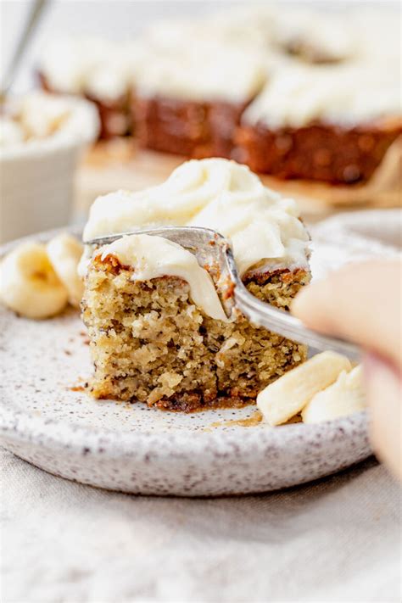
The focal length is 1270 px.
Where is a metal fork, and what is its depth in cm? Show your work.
Pixel: (244, 300)
Edges: (99, 237), (356, 359)
Span in pixels = √((356 - 99)² + (359 - 237)²) = 284 px
Actual span ≈ 8.0 cm
Depth = focal length × actual span / span in pixels = 1270 × 8.0 / 284 = 35.8 cm
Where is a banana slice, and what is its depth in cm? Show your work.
Pixel: (299, 387)
Edges: (262, 413), (345, 356)
Span in pixels = √((345 - 262)² + (413 - 356)²) = 101 px
Actual span ≈ 2.9 cm
Depth = focal length × actual span / span in pixels = 1270 × 2.9 / 101 = 36.5 cm
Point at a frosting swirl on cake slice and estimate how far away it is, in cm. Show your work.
Pixel: (211, 209)
Edges: (99, 198), (304, 228)
Span in pixels = √((304 - 99)² + (228 - 198)²) = 207 px
Actual span ≈ 6.4 cm
Depth = focal length × actual span / span in pixels = 1270 × 6.4 / 207 = 39.3 cm
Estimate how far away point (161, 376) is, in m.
0.390
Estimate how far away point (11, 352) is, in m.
0.421
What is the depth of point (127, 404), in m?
0.390
